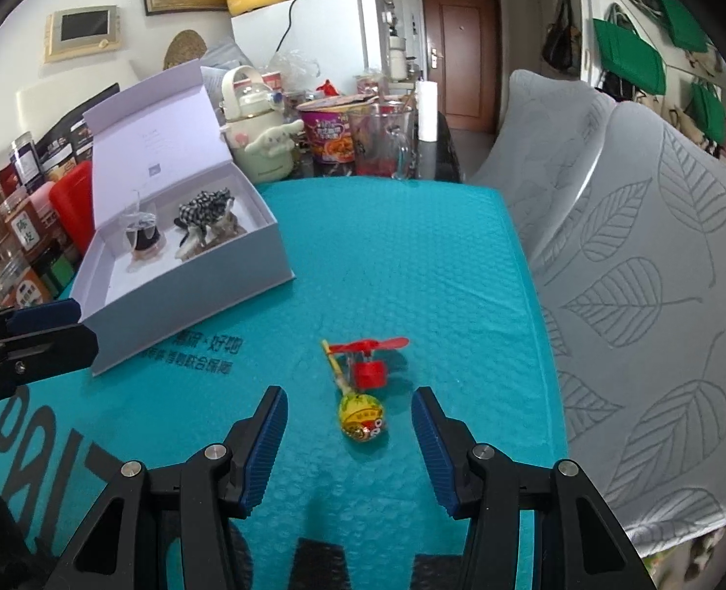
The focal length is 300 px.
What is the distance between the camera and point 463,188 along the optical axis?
1.044 ft

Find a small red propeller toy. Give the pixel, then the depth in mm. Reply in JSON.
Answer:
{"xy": [369, 365], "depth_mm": 170}

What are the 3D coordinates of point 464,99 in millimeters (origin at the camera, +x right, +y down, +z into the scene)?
(1245, -2378, 2940)

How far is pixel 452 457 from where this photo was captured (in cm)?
7.1

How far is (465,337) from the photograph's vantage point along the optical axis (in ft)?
0.638

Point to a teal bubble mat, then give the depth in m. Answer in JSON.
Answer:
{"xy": [404, 253], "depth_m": 0.261}

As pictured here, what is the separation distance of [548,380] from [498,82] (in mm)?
3891

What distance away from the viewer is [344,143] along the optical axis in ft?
1.462

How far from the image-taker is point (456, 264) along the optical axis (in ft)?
0.798

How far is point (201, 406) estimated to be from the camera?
0.172m

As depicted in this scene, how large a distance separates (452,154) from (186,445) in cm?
57.5

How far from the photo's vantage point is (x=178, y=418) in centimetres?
16.4

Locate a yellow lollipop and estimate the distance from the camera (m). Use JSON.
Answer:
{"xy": [361, 414], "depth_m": 0.144}

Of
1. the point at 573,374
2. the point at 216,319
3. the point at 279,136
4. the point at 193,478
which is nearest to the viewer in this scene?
the point at 193,478

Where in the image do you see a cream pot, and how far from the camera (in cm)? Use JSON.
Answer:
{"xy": [258, 127], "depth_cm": 35.1}

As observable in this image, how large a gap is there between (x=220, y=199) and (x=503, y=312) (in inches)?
10.95

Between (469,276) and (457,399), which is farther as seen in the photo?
(469,276)

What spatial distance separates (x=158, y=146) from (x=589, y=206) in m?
0.590

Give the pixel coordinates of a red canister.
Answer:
[70, 206]

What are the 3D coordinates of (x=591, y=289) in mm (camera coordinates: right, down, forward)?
(258, -11, 268)

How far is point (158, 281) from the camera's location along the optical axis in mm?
188

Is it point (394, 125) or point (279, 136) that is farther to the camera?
point (279, 136)
